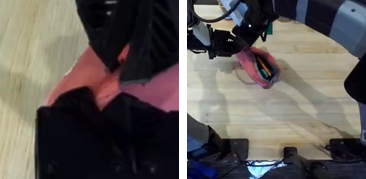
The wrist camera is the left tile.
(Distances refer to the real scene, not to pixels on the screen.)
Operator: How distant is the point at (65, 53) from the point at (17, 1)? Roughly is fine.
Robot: The straight-line distance between the point at (17, 1) and the point at (65, 53) is 4 in.
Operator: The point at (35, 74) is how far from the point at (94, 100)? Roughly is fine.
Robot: As the crow flies, the point at (94, 100) to the point at (35, 74) is 5 in.
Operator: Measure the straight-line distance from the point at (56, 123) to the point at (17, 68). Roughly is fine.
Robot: The actual distance between the point at (56, 123) and the point at (17, 68) is close to 7 in.
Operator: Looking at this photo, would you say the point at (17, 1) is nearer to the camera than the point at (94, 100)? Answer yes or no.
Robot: no
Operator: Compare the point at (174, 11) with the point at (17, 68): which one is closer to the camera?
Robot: Of the point at (174, 11) and the point at (17, 68), the one in front from the camera's view is the point at (174, 11).
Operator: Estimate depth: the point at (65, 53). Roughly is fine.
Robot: The point at (65, 53) has a depth from the camera of 12 in.
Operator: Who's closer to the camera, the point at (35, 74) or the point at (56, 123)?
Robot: Of the point at (35, 74) and the point at (56, 123), the lower depth value goes to the point at (56, 123).
